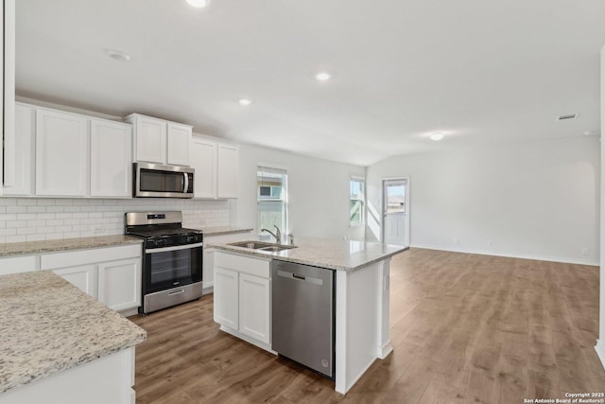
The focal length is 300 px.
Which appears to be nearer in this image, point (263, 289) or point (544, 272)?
point (263, 289)

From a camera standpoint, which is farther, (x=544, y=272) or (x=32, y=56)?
(x=544, y=272)

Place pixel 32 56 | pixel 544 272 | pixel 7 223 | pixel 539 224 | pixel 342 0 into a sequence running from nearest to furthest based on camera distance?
pixel 342 0
pixel 32 56
pixel 7 223
pixel 544 272
pixel 539 224

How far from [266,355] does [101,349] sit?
6.19ft

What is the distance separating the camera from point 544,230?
20.2 ft

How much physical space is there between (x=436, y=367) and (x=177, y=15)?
10.5 ft

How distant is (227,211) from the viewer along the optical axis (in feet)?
16.3

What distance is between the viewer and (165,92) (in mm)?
3217

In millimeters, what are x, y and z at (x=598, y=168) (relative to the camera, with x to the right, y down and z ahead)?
(5651, -631, 5637)

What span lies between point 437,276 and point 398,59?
376 cm

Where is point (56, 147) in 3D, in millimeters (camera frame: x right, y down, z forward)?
(-2470, -550, 2965)

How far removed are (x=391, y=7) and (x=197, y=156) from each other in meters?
3.18

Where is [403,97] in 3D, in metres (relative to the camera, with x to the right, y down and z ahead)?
(1.22, -1.26, 3.60)

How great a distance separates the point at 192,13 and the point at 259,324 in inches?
94.0

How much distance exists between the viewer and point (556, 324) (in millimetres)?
3115

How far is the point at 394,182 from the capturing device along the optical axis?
27.4 feet

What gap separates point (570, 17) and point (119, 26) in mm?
3110

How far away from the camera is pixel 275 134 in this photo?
5086mm

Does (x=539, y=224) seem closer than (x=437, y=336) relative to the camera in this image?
No

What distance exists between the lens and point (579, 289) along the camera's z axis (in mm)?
4316

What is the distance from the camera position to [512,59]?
8.55 feet

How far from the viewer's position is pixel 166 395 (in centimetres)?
200

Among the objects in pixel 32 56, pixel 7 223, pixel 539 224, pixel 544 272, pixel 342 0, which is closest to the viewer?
pixel 342 0
